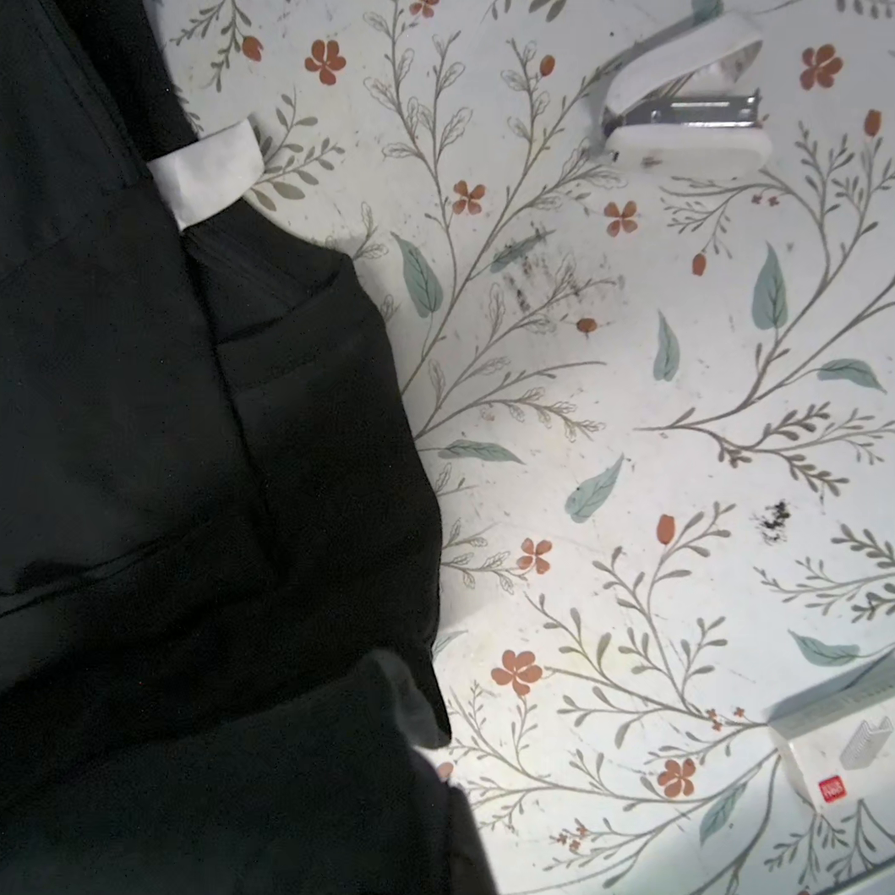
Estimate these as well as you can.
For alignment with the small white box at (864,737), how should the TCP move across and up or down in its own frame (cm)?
right: 17, down: 9
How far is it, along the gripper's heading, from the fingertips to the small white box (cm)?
9
